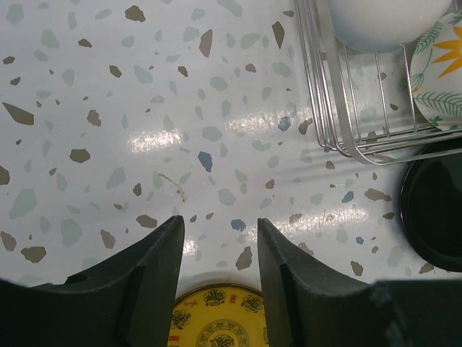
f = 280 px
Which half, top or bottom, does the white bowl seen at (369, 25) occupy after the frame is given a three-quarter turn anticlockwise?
Bottom.

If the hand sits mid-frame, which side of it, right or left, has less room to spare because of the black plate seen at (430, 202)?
Right.

